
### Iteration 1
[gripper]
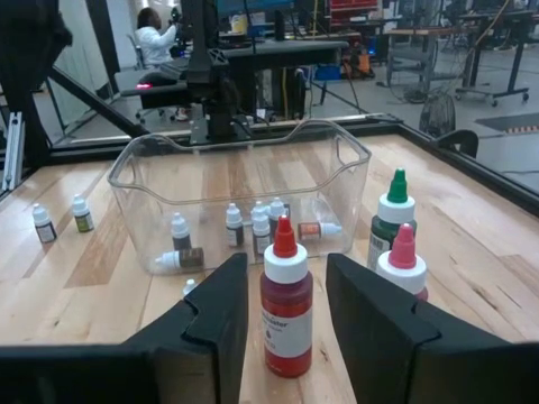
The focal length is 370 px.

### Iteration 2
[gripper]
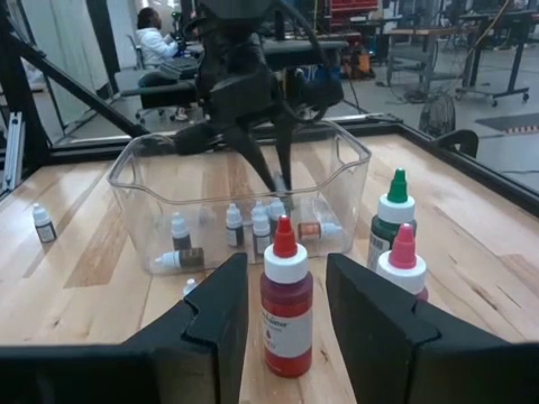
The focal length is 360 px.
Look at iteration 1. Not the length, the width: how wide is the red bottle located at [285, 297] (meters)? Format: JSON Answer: {"value_m": 0.033}
